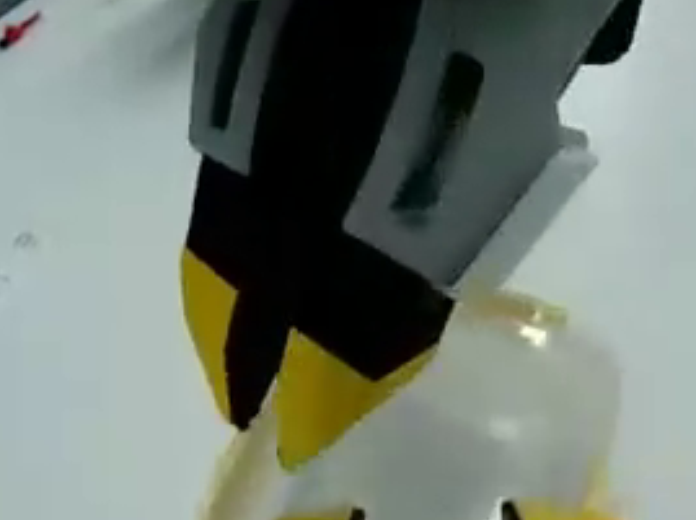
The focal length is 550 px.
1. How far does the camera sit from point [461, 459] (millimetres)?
225 millimetres
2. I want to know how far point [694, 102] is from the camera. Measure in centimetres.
38.0 centimetres
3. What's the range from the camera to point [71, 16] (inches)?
26.6 inches
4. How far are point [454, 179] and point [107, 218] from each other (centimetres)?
33.4 centimetres
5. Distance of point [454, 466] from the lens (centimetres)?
22.3 centimetres
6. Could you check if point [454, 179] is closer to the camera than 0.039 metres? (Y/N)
N
